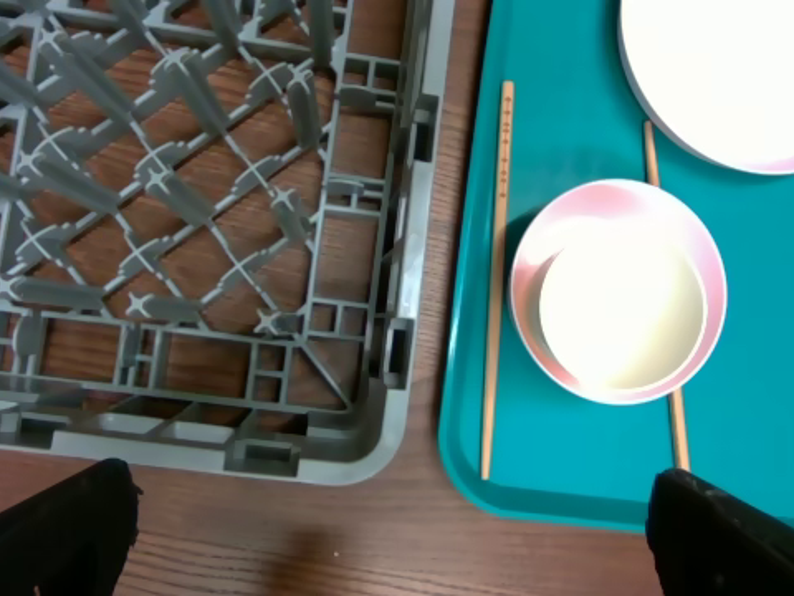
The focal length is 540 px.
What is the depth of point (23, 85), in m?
0.281
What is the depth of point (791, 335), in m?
0.343
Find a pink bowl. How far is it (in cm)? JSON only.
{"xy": [617, 290], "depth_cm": 28.7}
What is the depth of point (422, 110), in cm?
23.7
